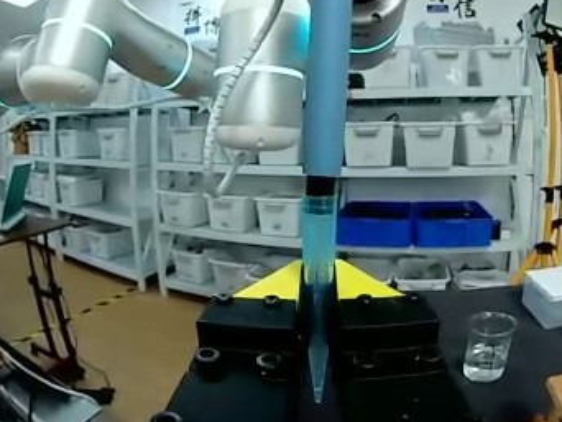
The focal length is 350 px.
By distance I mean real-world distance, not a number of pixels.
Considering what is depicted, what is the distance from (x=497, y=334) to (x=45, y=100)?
26.20 inches

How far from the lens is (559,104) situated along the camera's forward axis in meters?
1.494

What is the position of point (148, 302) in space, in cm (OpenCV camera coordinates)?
(-92.7, 67.7, 226.7)

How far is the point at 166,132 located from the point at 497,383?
2.657 meters

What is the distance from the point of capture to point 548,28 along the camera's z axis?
1112 millimetres

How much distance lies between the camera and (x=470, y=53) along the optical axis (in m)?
1.518

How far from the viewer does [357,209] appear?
2.228 m

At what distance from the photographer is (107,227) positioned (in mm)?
2819

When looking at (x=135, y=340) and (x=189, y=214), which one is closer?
(x=135, y=340)

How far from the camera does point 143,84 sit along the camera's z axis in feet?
7.460

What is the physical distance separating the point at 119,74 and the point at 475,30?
264.1 cm

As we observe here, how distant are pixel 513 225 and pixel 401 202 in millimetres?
773

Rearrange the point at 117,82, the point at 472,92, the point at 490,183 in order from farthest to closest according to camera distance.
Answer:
the point at 117,82, the point at 490,183, the point at 472,92

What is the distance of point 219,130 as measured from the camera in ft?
1.119

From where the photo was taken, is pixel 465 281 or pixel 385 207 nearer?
pixel 465 281

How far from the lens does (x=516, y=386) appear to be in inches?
13.06

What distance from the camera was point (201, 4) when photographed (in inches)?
99.88

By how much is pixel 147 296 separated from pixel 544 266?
2509mm

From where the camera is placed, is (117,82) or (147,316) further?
(117,82)

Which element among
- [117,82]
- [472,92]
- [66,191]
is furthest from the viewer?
[66,191]

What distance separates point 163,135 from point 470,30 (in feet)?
7.935

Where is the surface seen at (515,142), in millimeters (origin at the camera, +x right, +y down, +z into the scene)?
(1449, -368, 1769)

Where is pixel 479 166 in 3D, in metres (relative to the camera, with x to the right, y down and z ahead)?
(1.005, -0.191, 1.555)
